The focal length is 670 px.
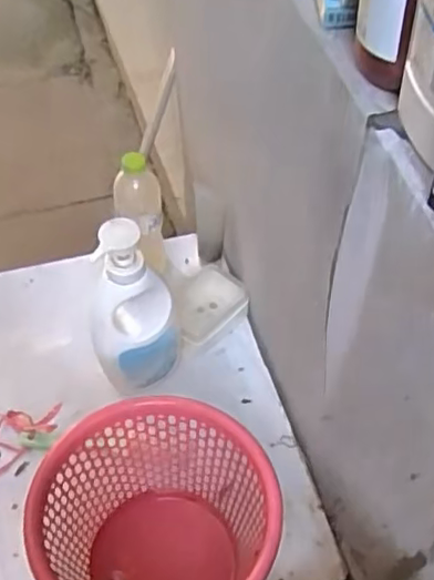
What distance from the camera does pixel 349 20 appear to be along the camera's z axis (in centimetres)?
52.5

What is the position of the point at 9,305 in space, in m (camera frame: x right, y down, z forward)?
(-0.320, 0.028, 1.044)

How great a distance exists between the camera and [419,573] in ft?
1.863

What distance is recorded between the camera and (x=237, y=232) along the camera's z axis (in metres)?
0.978

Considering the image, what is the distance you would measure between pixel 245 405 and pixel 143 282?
243 mm

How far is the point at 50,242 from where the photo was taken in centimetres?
170.8

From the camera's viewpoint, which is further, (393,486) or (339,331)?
(339,331)

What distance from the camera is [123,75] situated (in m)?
1.905

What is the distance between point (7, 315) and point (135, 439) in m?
0.405

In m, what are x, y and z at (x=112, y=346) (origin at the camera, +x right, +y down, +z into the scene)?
(-0.132, 0.074, 0.844)

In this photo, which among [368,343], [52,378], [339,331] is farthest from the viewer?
[52,378]

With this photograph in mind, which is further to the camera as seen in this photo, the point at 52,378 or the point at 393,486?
the point at 52,378

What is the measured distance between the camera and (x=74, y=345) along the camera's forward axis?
38.13 inches

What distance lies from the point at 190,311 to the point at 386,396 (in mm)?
507

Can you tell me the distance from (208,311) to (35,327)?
0.261m

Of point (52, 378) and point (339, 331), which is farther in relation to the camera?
point (52, 378)

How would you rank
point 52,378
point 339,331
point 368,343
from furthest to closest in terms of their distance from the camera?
point 52,378
point 339,331
point 368,343

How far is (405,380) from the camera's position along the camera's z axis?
499mm

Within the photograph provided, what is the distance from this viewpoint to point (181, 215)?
1.591 m

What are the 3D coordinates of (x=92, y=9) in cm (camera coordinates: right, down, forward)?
(-35.2, -78.5, 202.8)

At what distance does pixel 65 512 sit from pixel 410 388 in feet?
1.320

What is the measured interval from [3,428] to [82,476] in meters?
0.241

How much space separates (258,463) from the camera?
663 millimetres
